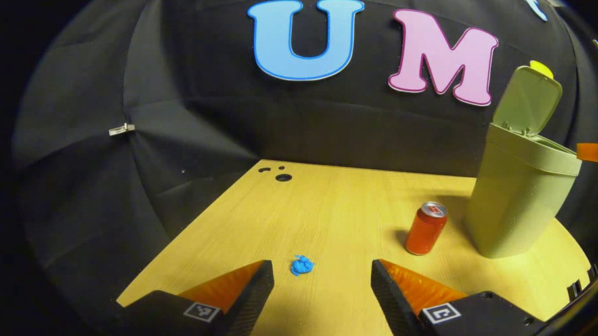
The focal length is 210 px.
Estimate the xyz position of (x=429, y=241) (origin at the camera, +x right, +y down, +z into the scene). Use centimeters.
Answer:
(24.0, 15.6, 31.5)

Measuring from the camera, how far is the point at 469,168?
0.58 meters

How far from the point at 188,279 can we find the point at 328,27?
0.74 metres

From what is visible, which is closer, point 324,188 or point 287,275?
point 287,275

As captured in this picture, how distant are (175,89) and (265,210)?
59.2 centimetres

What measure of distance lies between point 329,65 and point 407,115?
0.29 meters

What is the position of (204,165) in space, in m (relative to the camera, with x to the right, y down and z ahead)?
(-0.362, -0.014, 0.751)

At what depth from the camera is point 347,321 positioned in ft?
0.71

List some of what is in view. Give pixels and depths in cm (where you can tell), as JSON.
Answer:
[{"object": "orange pop can", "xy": [426, 228], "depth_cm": 31.2}, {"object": "small blue crumpled paper", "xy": [301, 265], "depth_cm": 32.9}, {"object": "pale green garbage bin", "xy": [518, 197]}, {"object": "wooden desktop", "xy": [325, 204], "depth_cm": 52.4}]

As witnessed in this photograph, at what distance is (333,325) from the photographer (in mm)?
214

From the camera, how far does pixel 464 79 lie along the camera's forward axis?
0.42m

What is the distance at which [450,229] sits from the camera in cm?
38.9

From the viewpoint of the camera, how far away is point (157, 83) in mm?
573

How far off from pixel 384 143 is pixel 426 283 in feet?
1.96

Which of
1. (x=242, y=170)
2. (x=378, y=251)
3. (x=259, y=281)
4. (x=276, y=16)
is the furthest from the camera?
(x=242, y=170)

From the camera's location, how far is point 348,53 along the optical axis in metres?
0.50

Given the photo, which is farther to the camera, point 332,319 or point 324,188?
point 324,188

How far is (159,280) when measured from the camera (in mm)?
261
